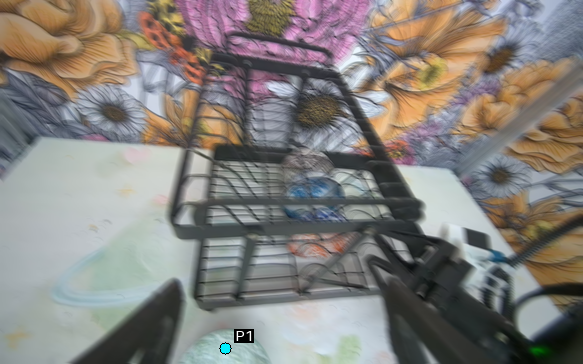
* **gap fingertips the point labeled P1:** 9.2 inches
